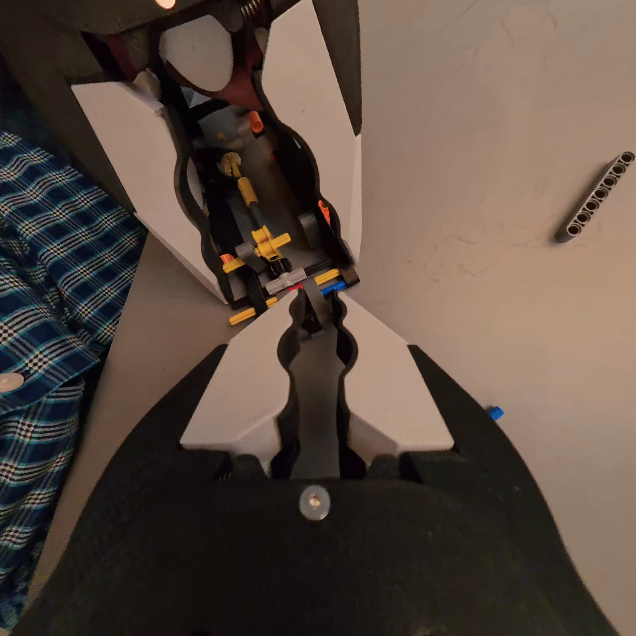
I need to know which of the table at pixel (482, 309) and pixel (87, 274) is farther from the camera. Pixel (87, 274) is farther.
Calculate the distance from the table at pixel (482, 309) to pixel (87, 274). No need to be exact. Close to 11 in.
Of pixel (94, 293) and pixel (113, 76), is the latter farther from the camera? No
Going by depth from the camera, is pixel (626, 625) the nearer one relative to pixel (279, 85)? No
